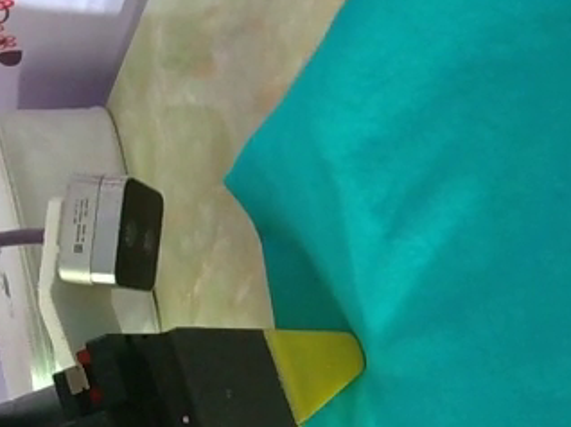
1. How far into the scene is pixel <270, 79>, counting from the camera? In cm, please. Format: JSON
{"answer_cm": 33.7}
2. Under 37 cm from the camera, pixel <370, 246>? Format: JSON
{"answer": true}
3. So how far away from us is pixel <527, 133> in this picture? In cm, please. Format: JSON
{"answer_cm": 18.1}
4. In this picture, how far from the camera is pixel <439, 149>? In cm, please. Format: JSON
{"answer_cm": 21.2}
